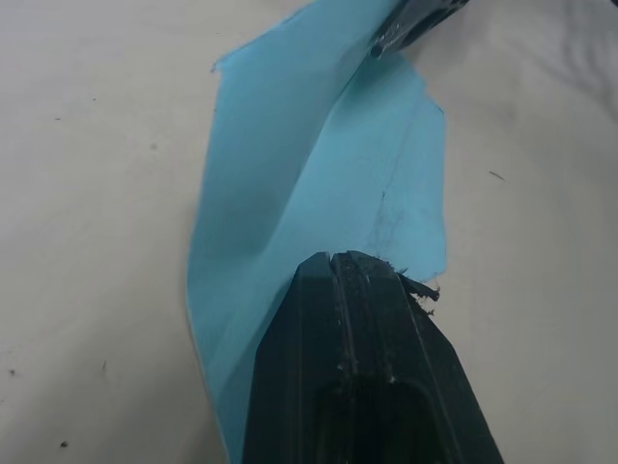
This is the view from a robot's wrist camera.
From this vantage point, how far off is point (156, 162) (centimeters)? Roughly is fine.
11 centimeters

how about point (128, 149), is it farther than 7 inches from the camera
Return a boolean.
false

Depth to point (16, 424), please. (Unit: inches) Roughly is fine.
3 inches

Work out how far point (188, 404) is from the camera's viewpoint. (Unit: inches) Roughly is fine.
3 inches

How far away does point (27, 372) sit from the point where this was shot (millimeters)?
77 millimeters

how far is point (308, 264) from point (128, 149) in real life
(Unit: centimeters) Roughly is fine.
7 centimeters

